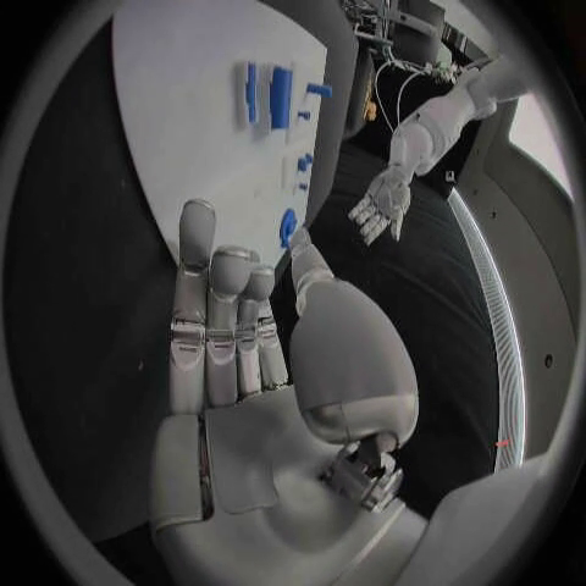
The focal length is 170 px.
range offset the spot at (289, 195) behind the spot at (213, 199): 17 centimeters
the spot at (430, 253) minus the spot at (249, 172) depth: 101 centimeters
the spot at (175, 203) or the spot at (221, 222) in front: the spot at (175, 203)
